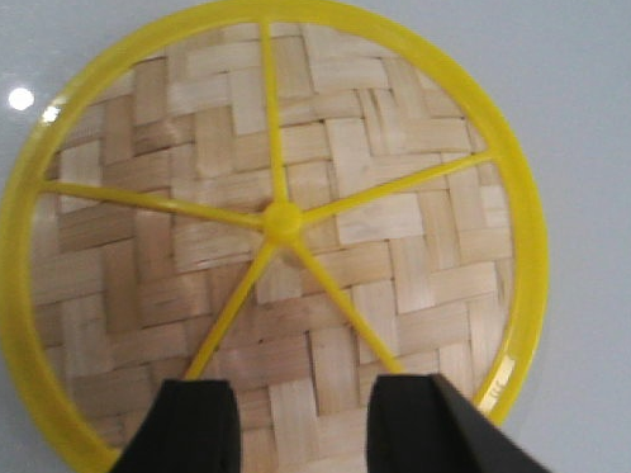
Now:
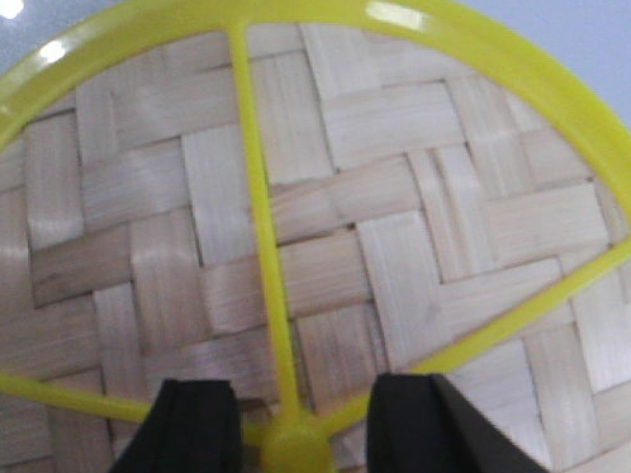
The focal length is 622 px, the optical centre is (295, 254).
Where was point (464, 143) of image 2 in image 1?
[389, 89]
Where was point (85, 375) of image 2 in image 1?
[160, 191]
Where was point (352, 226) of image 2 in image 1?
[322, 121]
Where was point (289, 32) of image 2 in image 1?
[293, 26]
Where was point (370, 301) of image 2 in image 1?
[330, 160]
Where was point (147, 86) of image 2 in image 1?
[209, 46]
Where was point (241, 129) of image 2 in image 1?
[261, 70]
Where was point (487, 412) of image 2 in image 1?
[394, 228]
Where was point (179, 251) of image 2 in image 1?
[222, 128]
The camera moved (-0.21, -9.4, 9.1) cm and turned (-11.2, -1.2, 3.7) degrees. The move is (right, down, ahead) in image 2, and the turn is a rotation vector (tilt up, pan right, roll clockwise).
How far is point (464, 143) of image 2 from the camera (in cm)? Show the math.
Match in image 1: (389, 89)
Lens distortion: small
Without the rotation = (389, 89) rotated by (11.2, 1.2, -3.7) degrees = (394, -58)
Parallax in y = -58 - 143 = -201 px
Pixels from centre = -58 - 254 = -312 px
Depth = (focal length * move down - pixels from centre * move ahead) / parallax = (622 * (-9.4) - (-312) * 9.1) / (-201) = (-5846.8 - (-2839.2)) / (-201) = -3007.6 / (-201) = 15.0 cm
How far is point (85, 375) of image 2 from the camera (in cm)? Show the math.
Match in image 1: (160, 191)
Lens distortion: small
Without the rotation = (160, 191) rotated by (11.2, 1.2, -3.7) degrees = (161, 74)
Parallax in y = 74 - 375 = -301 px
Pixels from centre = 74 - 254 = -180 px
Depth = (focal length * move down - pixels from centre * move ahead) / parallax = (622 * (-9.4) - (-180) * 9.1) / (-301) = (-5846.8 - (-1638)) / (-301) = -4208.8 / (-301) = 14.0 cm
